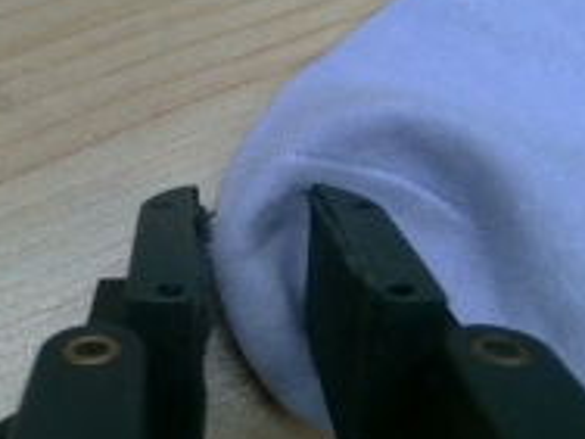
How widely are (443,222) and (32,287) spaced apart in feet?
0.22

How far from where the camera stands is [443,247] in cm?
10.0

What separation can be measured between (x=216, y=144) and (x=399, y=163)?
0.128ft

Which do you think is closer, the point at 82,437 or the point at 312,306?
the point at 82,437

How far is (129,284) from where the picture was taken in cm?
7.0

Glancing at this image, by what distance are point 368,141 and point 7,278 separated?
63 millimetres

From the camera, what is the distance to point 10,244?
11.0cm

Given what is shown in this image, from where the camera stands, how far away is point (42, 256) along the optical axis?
11.1 cm

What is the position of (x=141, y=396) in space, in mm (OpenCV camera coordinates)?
(-14, 17, 62)

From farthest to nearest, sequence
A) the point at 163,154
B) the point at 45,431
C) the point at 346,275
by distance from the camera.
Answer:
the point at 163,154 > the point at 346,275 > the point at 45,431

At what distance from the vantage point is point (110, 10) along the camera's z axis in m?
0.13

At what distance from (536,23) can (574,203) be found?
0.150 ft

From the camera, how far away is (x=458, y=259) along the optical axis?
10.0cm

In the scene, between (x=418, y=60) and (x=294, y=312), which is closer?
(x=294, y=312)

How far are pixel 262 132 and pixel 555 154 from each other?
0.04m

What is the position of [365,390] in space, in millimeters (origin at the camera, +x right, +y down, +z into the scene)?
(8, 19, 76)

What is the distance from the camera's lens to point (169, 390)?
73mm

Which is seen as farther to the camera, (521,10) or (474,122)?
(521,10)

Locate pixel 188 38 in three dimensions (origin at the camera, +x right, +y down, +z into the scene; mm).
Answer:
(-20, -35, 129)

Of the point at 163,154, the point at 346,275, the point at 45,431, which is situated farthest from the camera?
the point at 163,154

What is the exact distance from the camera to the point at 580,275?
0.11m

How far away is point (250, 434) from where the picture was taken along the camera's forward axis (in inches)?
4.27
